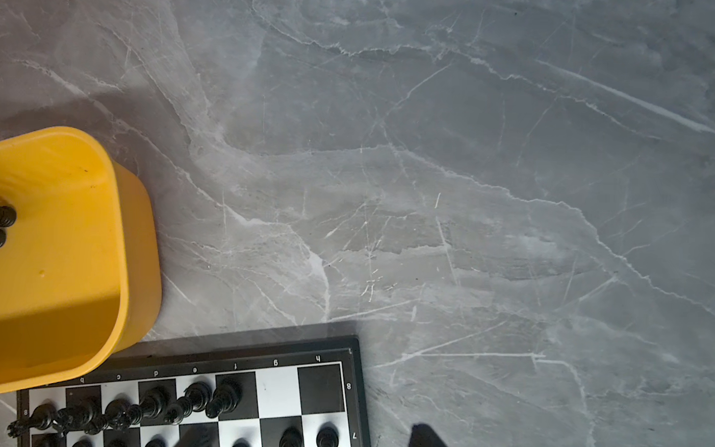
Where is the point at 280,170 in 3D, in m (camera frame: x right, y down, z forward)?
(-0.066, -0.041, 0.284)

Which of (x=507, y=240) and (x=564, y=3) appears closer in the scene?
(x=507, y=240)

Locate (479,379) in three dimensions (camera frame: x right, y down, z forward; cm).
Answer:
(8.7, 10.8, 26.1)

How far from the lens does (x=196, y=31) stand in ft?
0.997

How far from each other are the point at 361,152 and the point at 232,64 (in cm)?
13.7

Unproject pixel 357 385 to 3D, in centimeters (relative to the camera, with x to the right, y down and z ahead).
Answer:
(-0.1, 10.9, 24.3)

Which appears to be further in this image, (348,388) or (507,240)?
(507,240)

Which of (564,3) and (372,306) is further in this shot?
(564,3)

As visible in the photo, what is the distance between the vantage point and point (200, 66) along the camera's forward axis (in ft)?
0.980

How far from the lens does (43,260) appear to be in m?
0.266

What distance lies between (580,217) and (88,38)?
0.447 meters

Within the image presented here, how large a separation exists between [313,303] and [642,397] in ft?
0.771

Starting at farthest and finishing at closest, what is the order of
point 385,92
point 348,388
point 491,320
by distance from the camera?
1. point 385,92
2. point 491,320
3. point 348,388

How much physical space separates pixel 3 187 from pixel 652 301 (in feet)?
1.682

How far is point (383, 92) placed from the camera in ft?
0.970

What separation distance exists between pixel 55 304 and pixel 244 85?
24.2 cm

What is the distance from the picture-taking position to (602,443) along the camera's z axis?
0.256m

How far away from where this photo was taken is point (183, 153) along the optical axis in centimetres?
28.6

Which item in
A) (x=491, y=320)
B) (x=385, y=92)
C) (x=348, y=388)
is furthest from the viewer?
(x=385, y=92)

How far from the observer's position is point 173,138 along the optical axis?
0.945 feet

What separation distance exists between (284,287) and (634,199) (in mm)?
265

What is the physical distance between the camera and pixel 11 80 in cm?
29.6

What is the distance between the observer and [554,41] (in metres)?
0.303
